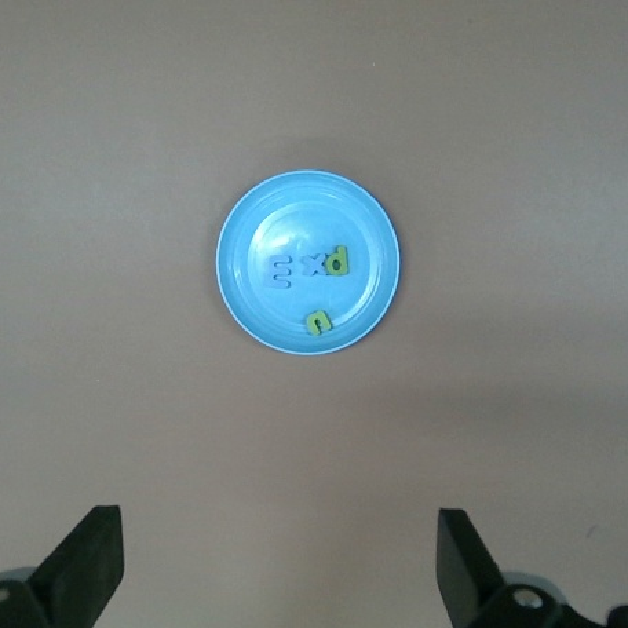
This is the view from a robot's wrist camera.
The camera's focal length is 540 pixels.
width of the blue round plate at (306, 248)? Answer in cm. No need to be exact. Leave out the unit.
20

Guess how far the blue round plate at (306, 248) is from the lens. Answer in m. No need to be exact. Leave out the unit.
0.59

